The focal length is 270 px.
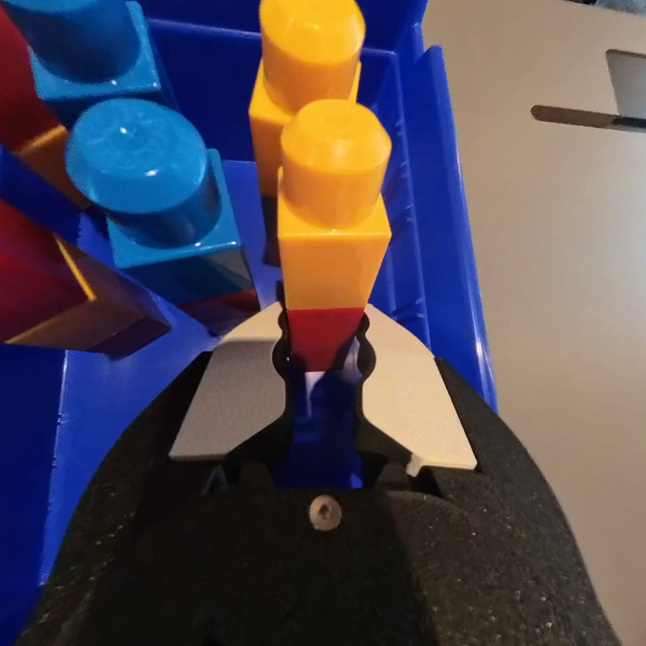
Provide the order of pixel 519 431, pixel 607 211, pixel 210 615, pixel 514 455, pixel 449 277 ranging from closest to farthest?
pixel 210 615, pixel 514 455, pixel 449 277, pixel 519 431, pixel 607 211

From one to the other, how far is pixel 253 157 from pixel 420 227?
0.467 feet

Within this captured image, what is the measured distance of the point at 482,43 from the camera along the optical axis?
0.301m

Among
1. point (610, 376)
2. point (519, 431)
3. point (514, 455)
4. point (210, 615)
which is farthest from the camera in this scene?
point (610, 376)

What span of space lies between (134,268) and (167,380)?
122 millimetres

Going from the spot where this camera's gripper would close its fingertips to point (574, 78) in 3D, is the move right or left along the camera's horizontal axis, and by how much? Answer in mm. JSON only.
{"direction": "right", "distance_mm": 291}

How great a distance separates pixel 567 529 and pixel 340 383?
138 mm

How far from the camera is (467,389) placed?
7.9 centimetres

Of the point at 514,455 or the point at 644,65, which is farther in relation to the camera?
the point at 644,65

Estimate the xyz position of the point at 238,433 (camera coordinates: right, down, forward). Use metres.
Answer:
(-0.020, 0.027, 0.065)

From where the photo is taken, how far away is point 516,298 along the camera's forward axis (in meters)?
0.244

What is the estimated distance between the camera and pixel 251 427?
6.7cm

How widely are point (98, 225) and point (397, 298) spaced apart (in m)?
0.197

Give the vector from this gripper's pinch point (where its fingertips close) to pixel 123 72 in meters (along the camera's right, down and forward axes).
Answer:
(-0.056, -0.060, -0.067)

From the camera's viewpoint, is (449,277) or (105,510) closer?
(105,510)

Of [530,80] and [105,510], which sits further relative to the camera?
[530,80]

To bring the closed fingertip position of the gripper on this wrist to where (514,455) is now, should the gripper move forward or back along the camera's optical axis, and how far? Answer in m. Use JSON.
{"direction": "back", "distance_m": 0.081}

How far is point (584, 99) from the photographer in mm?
308

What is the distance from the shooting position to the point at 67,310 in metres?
0.100

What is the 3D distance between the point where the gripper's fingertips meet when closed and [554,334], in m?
0.232

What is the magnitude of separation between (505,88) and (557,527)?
410 millimetres

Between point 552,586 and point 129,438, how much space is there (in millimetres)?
87

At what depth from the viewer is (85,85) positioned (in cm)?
7.5

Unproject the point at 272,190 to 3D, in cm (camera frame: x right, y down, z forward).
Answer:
(-2.0, -5.3, 10.8)

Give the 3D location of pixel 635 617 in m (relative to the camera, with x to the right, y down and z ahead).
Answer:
(0.238, 0.224, 0.206)

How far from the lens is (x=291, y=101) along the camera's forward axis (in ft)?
0.245

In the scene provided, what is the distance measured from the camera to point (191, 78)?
14.6cm
